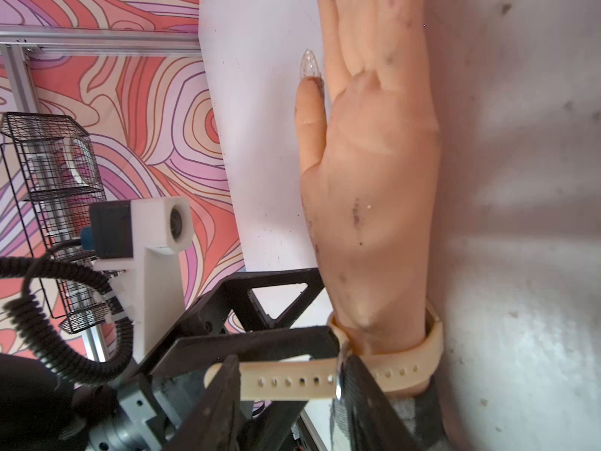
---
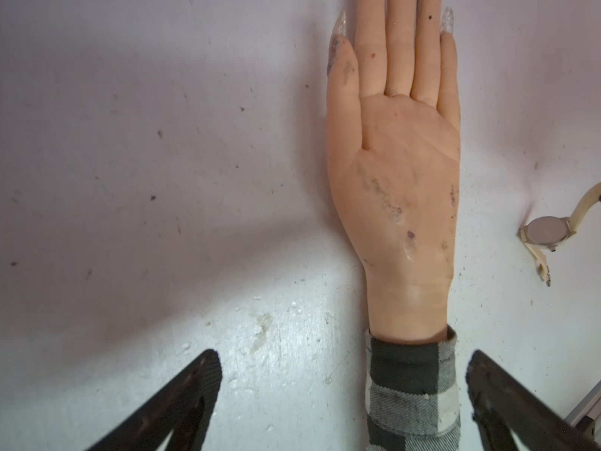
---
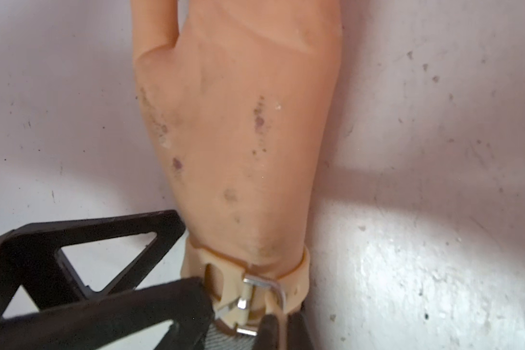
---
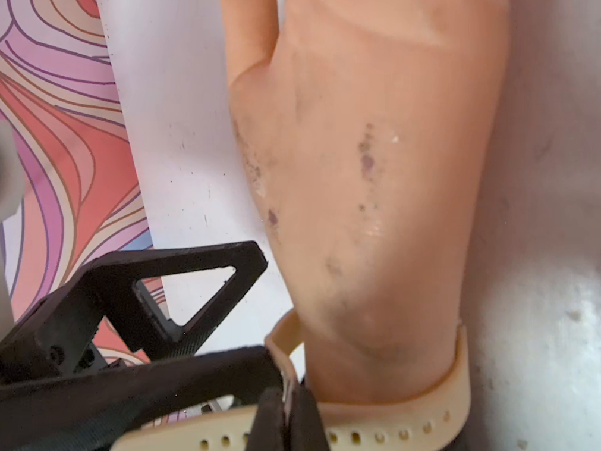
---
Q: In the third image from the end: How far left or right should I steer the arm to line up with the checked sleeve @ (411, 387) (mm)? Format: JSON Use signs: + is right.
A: {"right_mm": 40}
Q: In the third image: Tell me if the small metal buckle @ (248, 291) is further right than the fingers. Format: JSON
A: {"result": false}
